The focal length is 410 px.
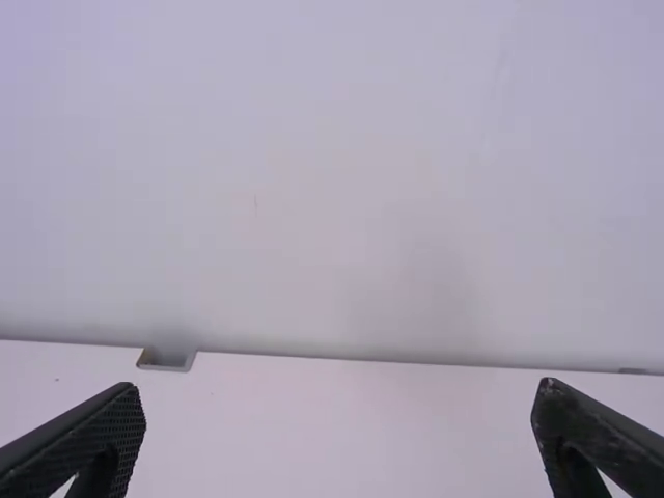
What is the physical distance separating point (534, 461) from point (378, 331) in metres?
0.21

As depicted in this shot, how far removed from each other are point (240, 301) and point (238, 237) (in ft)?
0.29

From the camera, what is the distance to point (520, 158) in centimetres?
37.4

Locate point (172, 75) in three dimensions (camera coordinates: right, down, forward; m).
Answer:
(-0.139, -0.154, 0.349)

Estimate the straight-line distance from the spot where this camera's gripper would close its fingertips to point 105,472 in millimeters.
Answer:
50

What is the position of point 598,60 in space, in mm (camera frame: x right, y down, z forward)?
(216, -158, 328)

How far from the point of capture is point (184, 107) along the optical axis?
363 millimetres

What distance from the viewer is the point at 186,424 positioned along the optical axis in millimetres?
419

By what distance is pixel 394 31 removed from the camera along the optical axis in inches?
12.73

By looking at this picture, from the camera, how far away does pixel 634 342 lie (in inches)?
19.10

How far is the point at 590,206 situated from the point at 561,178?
0.152 feet

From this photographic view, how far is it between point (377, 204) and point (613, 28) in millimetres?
236

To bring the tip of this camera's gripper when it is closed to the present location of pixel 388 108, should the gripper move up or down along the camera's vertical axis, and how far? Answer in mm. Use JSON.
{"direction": "up", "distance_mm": 162}

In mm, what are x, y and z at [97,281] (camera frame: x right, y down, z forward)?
(-278, 33, 476)

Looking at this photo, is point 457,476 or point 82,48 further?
point 457,476

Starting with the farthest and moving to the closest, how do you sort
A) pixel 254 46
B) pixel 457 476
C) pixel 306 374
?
pixel 306 374 > pixel 457 476 > pixel 254 46

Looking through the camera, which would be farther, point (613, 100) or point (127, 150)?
point (127, 150)

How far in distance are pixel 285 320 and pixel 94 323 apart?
24.5cm

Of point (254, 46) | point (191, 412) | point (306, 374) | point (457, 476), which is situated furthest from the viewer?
point (306, 374)

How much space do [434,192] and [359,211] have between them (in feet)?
0.25

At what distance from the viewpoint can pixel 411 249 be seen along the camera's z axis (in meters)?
0.43

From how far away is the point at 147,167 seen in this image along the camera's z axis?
1.297 ft

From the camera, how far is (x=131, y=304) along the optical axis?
49.2cm

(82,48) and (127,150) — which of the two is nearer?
(82,48)

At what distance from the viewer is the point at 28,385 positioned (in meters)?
0.45

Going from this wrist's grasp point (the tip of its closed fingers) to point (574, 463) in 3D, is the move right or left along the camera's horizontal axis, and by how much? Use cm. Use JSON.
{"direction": "right", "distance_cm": 4.8}

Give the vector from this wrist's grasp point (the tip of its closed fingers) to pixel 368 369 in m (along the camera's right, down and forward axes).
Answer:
(0.042, 0.104, 0.393)
